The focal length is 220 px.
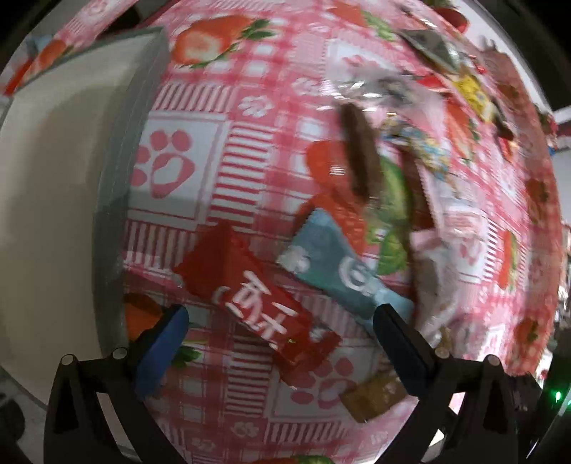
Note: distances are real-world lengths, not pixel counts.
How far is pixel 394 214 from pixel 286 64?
0.140 metres

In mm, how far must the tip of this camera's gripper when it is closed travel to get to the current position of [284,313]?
16

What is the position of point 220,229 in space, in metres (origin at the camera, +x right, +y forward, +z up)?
(-0.032, 0.114, 0.007)

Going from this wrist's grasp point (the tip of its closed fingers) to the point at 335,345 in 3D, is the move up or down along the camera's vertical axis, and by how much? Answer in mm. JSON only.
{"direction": "down", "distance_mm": 28}

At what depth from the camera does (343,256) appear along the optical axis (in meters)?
0.126

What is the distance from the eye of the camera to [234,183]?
123mm

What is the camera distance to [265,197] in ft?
0.411

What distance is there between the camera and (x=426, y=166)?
0.141 metres

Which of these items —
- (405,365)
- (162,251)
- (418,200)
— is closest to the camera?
(405,365)

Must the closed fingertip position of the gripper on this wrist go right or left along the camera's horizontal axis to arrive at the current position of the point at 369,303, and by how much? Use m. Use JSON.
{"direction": "right", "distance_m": 0.057}

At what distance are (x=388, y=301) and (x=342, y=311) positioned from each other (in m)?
0.033

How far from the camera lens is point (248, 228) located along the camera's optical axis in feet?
0.405

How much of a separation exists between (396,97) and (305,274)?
17.3 cm

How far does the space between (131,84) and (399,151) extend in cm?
21.3

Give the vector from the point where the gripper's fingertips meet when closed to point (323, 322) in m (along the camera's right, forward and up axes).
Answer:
(0.026, -0.004, -0.013)

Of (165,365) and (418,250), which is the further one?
(418,250)

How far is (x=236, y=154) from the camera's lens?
0.123m

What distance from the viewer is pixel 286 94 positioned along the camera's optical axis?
128 millimetres

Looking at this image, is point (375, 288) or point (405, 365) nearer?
point (405, 365)

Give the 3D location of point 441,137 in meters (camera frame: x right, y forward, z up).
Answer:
(0.156, 0.151, 0.102)

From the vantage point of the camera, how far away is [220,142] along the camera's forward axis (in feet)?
0.399

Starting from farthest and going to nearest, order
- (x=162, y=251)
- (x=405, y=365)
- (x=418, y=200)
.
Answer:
(x=418, y=200)
(x=162, y=251)
(x=405, y=365)

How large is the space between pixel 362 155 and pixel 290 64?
3.67 inches

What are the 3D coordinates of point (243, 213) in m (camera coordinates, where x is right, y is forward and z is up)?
(-0.021, 0.123, 0.017)

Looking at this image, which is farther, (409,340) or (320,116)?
(320,116)

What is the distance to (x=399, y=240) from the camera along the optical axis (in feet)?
0.456

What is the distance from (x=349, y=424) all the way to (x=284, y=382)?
0.276 feet
